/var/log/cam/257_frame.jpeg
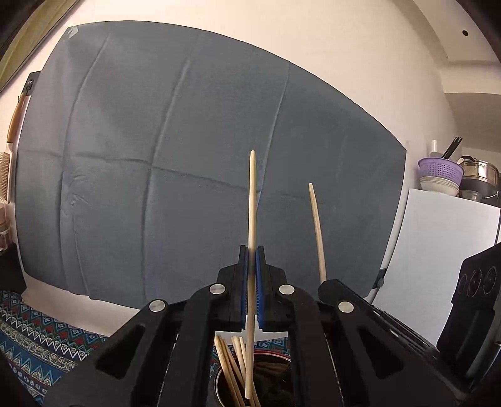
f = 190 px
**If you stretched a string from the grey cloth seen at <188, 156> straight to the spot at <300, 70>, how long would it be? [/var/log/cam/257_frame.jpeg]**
31.8 cm.

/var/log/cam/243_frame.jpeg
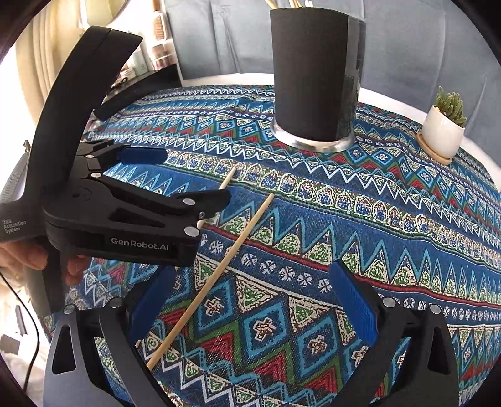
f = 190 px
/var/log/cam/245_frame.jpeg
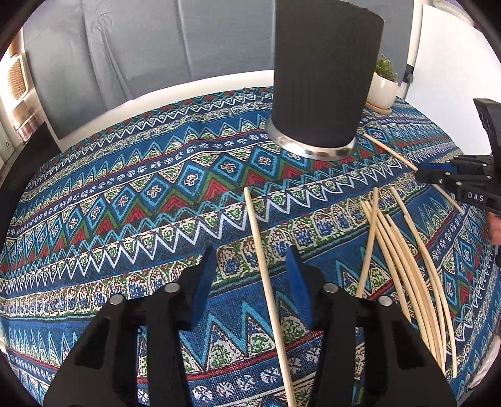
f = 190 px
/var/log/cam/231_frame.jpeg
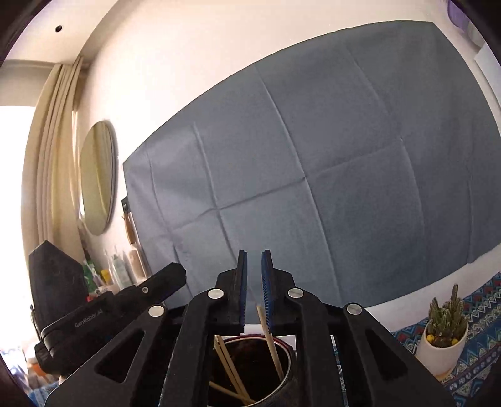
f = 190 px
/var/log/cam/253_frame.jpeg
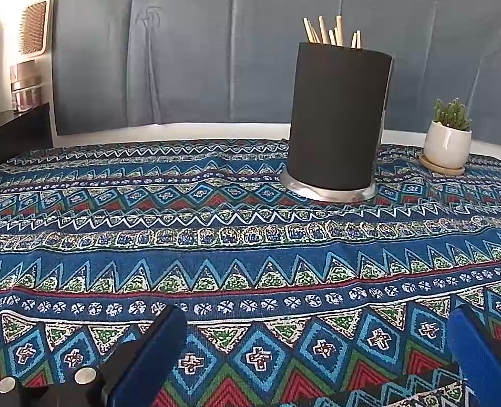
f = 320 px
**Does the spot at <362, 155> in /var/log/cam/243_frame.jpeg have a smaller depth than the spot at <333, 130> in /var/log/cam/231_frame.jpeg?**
Yep.

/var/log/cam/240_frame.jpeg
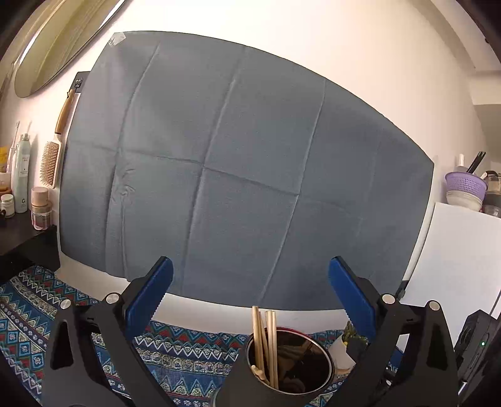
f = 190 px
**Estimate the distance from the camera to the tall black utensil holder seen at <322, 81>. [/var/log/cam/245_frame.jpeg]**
13.3 cm.

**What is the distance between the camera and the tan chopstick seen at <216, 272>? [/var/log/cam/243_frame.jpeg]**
13.2 cm.

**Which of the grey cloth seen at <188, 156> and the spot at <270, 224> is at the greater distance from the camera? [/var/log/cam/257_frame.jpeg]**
The spot at <270, 224>.

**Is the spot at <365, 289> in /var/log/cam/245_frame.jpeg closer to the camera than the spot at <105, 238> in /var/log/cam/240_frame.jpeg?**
Yep.

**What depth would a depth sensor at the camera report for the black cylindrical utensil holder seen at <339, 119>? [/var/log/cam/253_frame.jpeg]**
31.1 cm.

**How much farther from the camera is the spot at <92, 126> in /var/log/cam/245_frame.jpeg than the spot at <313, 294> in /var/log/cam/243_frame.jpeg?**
20.5 cm.

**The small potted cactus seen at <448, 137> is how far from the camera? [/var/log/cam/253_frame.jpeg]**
42.9 cm.

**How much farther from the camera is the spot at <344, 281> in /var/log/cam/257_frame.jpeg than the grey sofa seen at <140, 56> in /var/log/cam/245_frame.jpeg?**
27.3 cm.

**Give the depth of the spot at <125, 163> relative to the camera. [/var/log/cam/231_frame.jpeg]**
60.5 cm.

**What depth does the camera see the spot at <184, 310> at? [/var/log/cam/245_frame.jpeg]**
6.7 cm.

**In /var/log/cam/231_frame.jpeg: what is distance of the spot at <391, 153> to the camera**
27.4 cm.

